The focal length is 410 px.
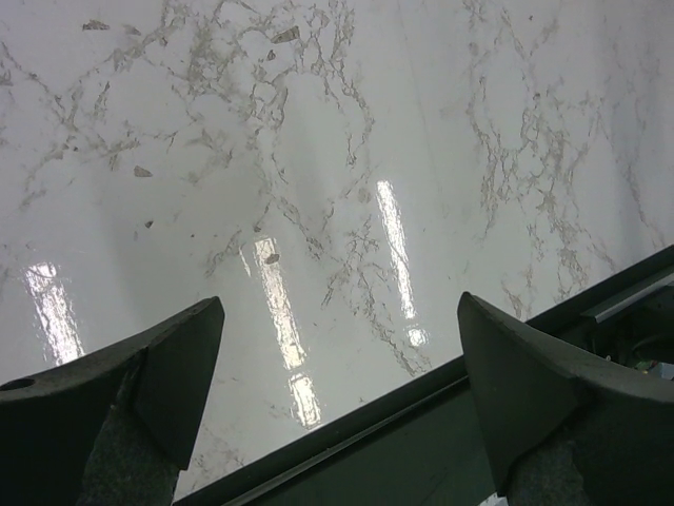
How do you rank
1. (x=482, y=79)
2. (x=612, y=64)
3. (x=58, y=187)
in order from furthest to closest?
(x=612, y=64) → (x=482, y=79) → (x=58, y=187)

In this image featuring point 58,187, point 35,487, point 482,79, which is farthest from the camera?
point 482,79

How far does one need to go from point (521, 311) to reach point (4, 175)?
1.447ft

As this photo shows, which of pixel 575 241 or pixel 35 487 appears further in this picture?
pixel 575 241

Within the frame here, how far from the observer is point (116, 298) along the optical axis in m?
0.258

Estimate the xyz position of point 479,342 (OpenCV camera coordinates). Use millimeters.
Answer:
(42, 27, 127)

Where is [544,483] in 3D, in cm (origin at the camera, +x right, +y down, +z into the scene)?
(4.3, 4.8, 8.6)

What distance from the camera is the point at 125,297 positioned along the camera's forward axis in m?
0.260

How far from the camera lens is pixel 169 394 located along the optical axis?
104mm

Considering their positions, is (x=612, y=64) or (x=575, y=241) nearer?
(x=575, y=241)

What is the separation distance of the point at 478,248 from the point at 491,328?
0.299 meters

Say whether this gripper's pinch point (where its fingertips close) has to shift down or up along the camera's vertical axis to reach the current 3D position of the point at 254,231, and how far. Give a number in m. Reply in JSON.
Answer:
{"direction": "up", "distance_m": 0.035}

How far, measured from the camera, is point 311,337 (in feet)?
1.050

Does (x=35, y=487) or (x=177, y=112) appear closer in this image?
(x=35, y=487)

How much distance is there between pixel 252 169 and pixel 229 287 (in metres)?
0.086

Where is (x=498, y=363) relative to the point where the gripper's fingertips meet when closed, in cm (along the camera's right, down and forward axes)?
(4.4, 1.1, -3.8)

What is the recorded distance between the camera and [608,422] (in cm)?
6.6

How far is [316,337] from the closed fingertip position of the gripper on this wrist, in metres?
0.180

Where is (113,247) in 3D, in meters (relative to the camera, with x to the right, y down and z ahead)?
(-0.144, -0.005, 0.257)

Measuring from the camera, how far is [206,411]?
284 millimetres

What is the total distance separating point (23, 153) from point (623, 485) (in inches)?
11.83

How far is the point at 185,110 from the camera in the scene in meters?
0.276

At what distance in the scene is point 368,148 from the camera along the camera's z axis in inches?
13.47

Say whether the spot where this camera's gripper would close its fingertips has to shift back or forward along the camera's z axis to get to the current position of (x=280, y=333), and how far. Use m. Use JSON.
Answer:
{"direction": "forward", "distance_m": 0.159}

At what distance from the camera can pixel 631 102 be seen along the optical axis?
524 millimetres

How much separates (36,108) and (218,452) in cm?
24.7

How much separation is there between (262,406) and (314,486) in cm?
8.0
